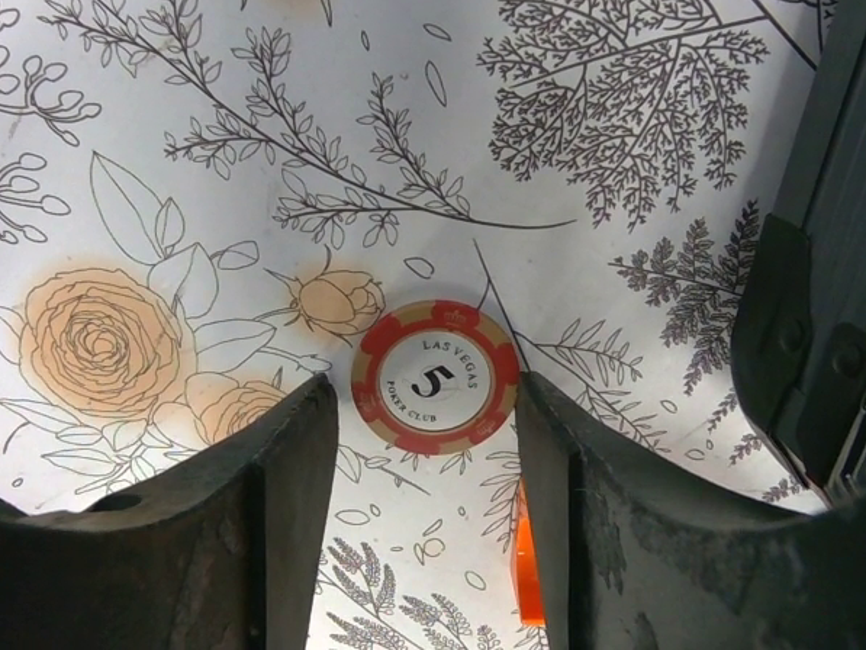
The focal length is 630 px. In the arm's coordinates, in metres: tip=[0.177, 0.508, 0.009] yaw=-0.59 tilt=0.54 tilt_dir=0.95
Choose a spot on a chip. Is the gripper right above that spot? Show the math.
Chip: at (434, 370)
Where the gripper would land: (426, 384)
Gap right in the picture ~ 0.002 m
Gap up in the picture ~ 0.004 m
Picture right, in the arm's axes = (cos(yaw), sin(yaw)) = (cos(-0.59), sin(-0.59)) = (0.831, -0.556)
Picture up, in the arm's axes = (-sin(yaw), cos(yaw)) = (0.556, 0.831)
Move = gap right * picture right + gap up * picture up = 0.002 * (0.831, -0.556) + 0.004 * (0.556, 0.831) = (0.004, 0.002) m
Goal = tip + move = (0.177, 0.508) + (0.004, 0.002) = (0.181, 0.510) m
Length of the move = sqrt(0.004**2 + 0.002**2) = 0.004 m
Lined up (within 0.02 m)? 0.004 < 0.02, so yes
